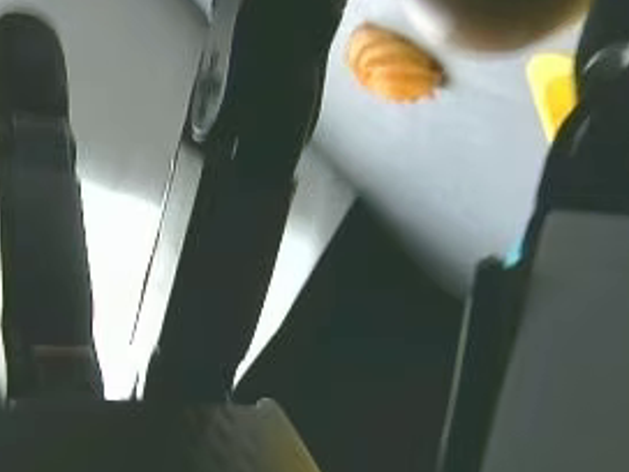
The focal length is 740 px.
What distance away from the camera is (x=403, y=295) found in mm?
745

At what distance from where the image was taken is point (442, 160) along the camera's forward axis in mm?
407

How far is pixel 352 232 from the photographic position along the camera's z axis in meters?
0.696

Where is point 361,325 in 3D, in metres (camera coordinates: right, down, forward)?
(0.044, 0.087, 0.725)

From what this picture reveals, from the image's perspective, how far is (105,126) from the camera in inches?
14.89

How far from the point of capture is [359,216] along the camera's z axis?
675mm

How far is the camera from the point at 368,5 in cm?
28.5

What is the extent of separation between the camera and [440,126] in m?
0.359

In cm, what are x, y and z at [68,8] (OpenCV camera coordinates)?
(-11.5, -10.7, 34.5)

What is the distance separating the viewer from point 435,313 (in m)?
0.763

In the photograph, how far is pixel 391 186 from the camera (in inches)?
20.32
